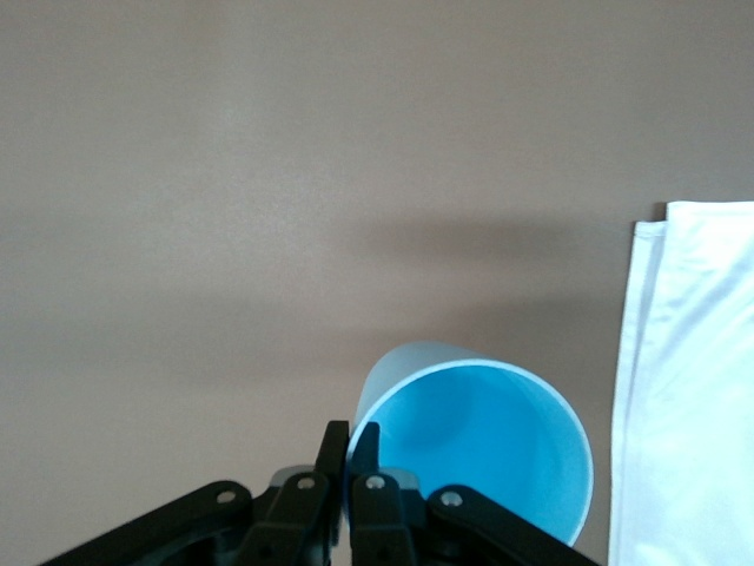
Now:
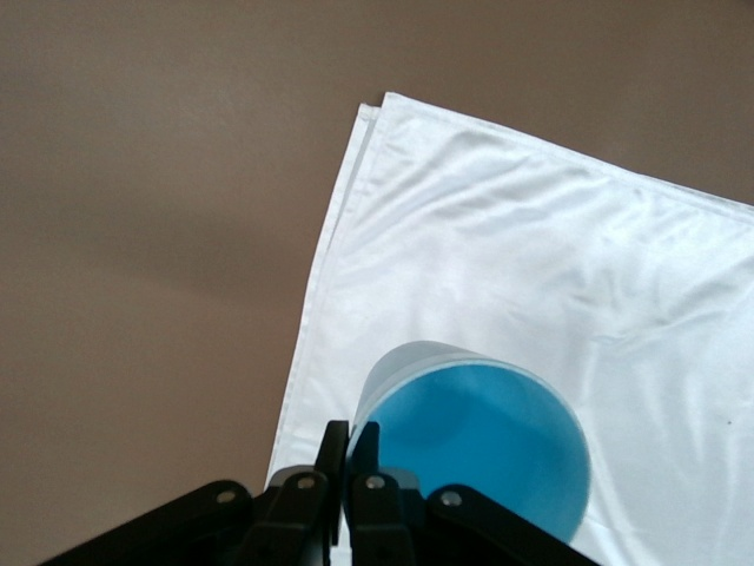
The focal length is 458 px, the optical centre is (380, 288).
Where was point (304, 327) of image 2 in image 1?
[617, 486]
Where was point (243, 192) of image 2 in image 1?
[521, 354]
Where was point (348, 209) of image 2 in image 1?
[646, 342]
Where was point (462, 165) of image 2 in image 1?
out of view
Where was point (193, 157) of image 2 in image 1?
[459, 329]
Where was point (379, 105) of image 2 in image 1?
[664, 218]
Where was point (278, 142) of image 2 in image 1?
[552, 288]
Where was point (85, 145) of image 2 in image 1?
[336, 347]
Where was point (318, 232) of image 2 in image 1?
[616, 376]
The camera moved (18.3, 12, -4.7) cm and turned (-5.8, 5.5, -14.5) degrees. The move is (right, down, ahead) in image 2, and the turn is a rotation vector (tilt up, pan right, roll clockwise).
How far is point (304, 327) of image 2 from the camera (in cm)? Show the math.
In image 1: (617, 486)
Lens distortion: small
With the camera's turn undone = (617, 486) rotated by (5.8, -5.5, 14.5) degrees = (510, 470)
Disparity in x = 510 - 304 = 206 px
Pixels from centre = 510 - 380 = 130 px
Depth = (focal length * move right - pixels from centre * move ahead) / disparity = (458 * 18.3 - 130 * (-4.7)) / 206 = (8381.4 - (-611)) / 206 = 8992.4 / 206 = 43.7 cm
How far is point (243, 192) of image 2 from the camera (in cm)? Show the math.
In image 1: (521, 354)
Lens distortion: small
With the camera's turn undone = (521, 354) rotated by (5.8, -5.5, 14.5) degrees = (459, 333)
Disparity in x = 459 - 243 = 216 px
Pixels from centre = 459 - 380 = 79 px
Depth = (focal length * move right - pixels from centre * move ahead) / disparity = (458 * 18.3 - 79 * (-4.7)) / 216 = (8381.4 - (-371.3)) / 216 = 8752.7 / 216 = 40.5 cm
